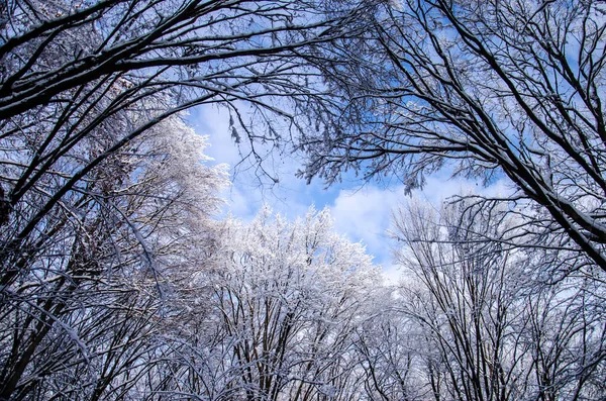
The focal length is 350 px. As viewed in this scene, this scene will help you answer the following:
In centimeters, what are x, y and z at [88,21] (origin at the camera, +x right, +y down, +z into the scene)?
(-156, -130, 255)

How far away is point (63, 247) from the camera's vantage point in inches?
161

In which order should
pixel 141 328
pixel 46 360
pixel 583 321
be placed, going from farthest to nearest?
pixel 141 328 > pixel 46 360 > pixel 583 321

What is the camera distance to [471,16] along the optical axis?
4.29 m

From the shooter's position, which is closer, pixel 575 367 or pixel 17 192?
pixel 17 192

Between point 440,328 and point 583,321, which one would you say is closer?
point 583,321

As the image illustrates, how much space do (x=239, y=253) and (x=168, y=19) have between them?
25.9 feet

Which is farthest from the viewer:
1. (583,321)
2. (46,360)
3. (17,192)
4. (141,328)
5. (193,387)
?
(193,387)

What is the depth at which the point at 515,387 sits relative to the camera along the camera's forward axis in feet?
22.3

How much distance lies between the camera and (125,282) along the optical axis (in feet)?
18.6

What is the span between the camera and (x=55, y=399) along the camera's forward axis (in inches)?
231

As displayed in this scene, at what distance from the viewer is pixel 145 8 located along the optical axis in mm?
2807

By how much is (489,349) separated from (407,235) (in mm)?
2955

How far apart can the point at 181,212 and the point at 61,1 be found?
620 cm

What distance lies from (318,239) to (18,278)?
738 cm

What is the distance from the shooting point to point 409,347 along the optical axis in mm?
8445

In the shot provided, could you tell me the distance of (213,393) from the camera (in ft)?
19.9

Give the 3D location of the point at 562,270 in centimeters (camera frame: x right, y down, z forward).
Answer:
(278, 75, 376)

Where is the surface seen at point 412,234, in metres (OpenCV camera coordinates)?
(2.67, 0.84, 8.56)

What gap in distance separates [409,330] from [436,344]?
1.66 m

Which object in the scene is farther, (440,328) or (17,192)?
(440,328)

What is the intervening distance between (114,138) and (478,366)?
7251 mm

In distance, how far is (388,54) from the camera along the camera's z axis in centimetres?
425
